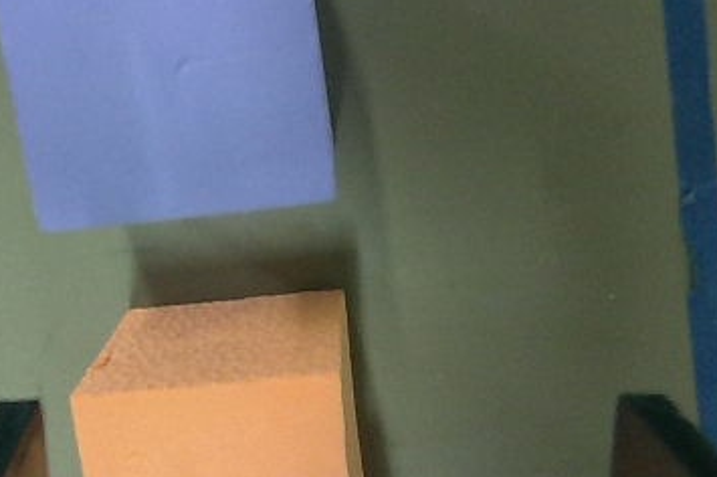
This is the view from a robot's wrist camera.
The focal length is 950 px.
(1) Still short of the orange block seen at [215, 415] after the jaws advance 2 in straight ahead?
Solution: no
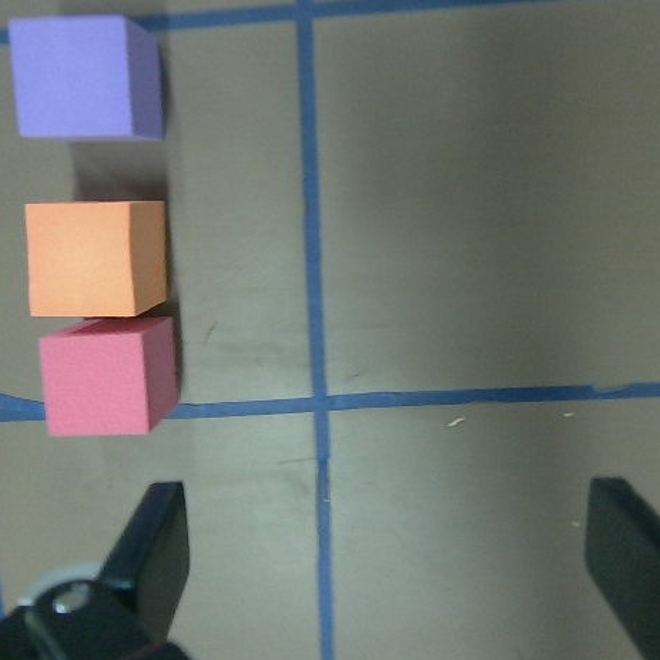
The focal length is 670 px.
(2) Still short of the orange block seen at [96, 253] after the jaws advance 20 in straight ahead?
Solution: no
